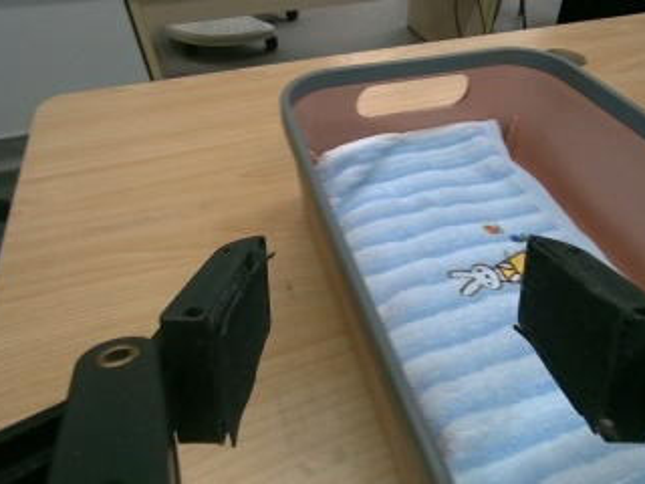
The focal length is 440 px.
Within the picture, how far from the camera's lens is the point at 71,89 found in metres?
1.256

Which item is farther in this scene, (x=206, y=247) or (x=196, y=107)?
(x=196, y=107)

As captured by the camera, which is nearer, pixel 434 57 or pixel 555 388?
pixel 555 388

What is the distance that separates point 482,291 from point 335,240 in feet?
0.345

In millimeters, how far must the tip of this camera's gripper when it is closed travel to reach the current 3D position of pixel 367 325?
39

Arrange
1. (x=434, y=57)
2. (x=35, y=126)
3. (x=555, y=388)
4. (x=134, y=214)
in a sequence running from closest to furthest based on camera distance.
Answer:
(x=555, y=388) → (x=434, y=57) → (x=134, y=214) → (x=35, y=126)

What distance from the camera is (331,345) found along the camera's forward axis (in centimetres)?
23.8

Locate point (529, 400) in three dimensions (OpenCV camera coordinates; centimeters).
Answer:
(8.9, 6.8, 18.3)

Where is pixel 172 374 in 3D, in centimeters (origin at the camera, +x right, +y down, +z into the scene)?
(-2.4, 2.1, 7.1)

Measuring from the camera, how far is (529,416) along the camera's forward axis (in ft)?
0.583

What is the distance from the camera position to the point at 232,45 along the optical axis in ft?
5.758

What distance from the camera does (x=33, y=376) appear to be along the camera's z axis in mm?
235

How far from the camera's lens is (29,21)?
1122 millimetres

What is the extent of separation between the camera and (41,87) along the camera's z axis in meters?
1.228

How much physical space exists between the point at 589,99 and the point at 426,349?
0.189 metres

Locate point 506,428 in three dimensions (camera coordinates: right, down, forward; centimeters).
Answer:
(7.6, 7.7, 17.5)

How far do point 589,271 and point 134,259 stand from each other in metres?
0.268

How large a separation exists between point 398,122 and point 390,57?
21.9 centimetres

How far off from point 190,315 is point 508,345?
0.582 ft

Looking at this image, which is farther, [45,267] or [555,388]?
[45,267]

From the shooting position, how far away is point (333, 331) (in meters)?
0.244

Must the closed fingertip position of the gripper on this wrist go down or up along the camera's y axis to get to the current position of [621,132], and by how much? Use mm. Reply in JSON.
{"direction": "up", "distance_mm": 71}

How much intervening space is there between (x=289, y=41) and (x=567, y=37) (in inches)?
60.82

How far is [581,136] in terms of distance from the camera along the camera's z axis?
10.63 inches

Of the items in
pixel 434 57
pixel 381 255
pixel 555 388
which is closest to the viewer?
pixel 555 388

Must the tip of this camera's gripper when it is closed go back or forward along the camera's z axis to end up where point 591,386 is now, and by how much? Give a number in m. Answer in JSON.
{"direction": "back", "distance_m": 0.038}

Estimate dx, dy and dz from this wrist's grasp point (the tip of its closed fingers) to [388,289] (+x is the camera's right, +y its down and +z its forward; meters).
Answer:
(0.018, 0.018, 0.120)
